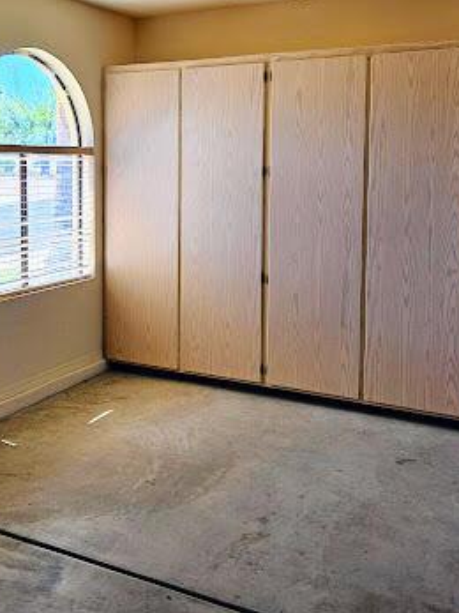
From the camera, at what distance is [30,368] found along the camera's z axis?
4305mm

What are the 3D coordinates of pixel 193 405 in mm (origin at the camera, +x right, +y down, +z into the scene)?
(-225, 587, 4394)

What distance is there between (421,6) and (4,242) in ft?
9.40

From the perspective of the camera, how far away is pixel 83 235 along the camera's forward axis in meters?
4.76

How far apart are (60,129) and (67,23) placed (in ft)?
2.21

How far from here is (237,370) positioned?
4629 mm

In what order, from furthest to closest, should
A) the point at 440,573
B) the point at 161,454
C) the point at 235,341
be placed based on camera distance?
the point at 235,341 → the point at 161,454 → the point at 440,573

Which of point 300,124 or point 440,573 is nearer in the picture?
point 440,573

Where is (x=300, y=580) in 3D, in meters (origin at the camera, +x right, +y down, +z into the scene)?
(0.24, 0.94, 2.63)

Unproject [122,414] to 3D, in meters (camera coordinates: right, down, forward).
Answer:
(-0.63, 0.62, 4.20)

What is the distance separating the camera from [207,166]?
4.46 m

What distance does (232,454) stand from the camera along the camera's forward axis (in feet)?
12.1

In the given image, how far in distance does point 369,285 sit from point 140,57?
94.3 inches

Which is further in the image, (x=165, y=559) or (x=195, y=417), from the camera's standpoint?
(x=195, y=417)

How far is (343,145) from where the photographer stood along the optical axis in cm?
408

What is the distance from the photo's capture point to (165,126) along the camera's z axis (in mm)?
4533

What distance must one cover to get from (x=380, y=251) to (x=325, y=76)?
1055mm

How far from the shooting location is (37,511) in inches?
120

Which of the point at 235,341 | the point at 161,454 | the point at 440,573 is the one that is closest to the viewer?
the point at 440,573

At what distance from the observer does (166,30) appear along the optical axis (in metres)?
4.92

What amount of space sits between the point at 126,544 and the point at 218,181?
2.38 metres

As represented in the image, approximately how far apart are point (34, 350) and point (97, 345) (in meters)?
0.71
